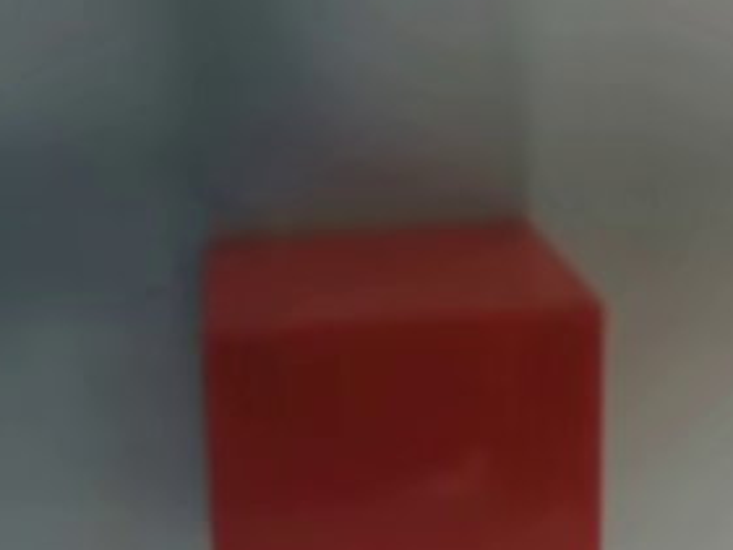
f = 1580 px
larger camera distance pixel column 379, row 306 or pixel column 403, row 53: pixel column 403, row 53
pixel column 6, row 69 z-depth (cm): 18
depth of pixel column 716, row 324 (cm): 20
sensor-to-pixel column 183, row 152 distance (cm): 19
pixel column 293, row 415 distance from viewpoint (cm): 15
